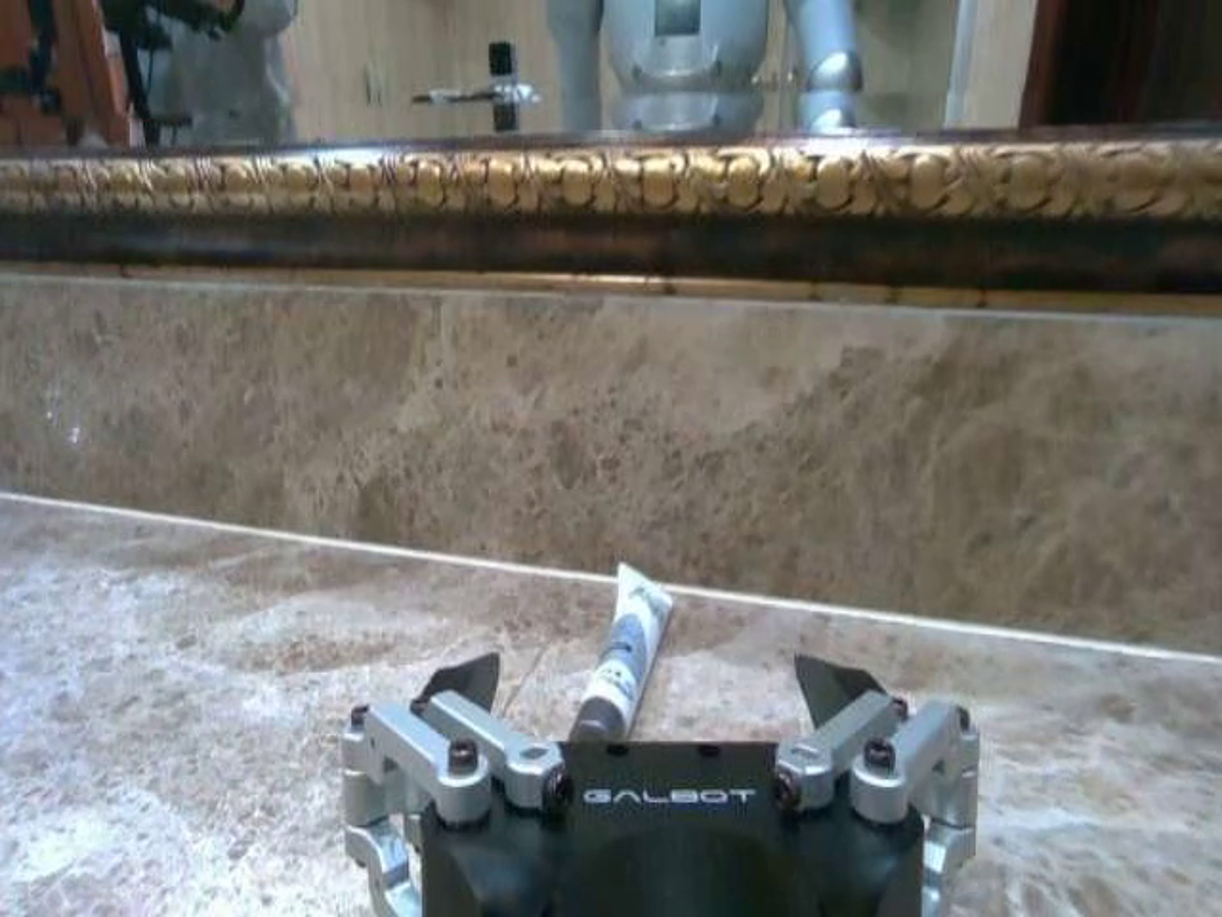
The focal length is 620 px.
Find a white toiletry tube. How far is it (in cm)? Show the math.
Pixel: (642, 602)
Endpoints: (601, 653), (651, 667)
Size in the image = sqrt((651 - 601)^2 + (667 - 653)^2) = 52 px
Actual size ≈ 2.4 cm
Depth = focal length * actual size / size in the image = 620 * 2.4 / 52 = 28.6 cm
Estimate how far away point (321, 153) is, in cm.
33.3
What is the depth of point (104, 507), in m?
0.444
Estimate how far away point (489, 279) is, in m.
0.338
